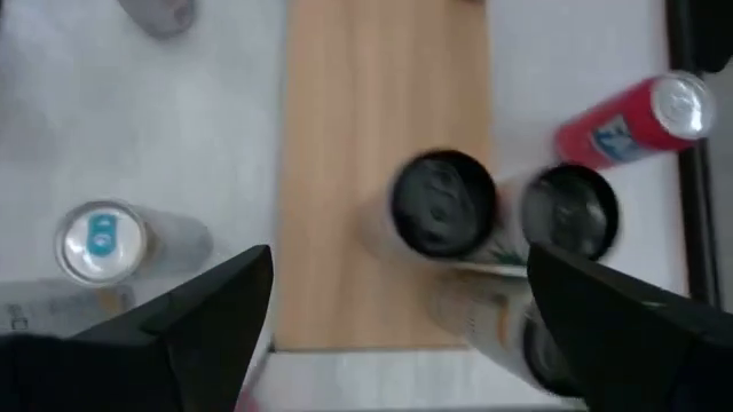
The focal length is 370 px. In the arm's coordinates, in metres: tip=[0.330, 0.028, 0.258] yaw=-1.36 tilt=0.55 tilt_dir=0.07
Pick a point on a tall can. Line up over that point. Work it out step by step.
Tall can: at (653, 120)
Spot straight below the gripper: (356, 273)
Error right in the image ≈ 0.228 m
Error up in the image ≈ 0.120 m
Image right, in the arm's axes = (cos(yaw), sin(yaw)) = (cos(-1.36), sin(-1.36)) = (0.209, -0.978)
Image up, in the arm's axes = (-sin(yaw), cos(yaw)) = (0.978, 0.209)
Move = error right × image right + error up × image up = 0.228 × (0.209, -0.978) + 0.120 × (0.978, 0.209) = (0.165, -0.198) m
Goal = tip + move = (0.330, 0.028) + (0.165, -0.198) = (0.495, -0.170) m
Length of the move = √(0.165² + (-0.198)²) = 0.258 m
Already lined up (within 0.02 m)? 0.258 ≥ 0.02, so no
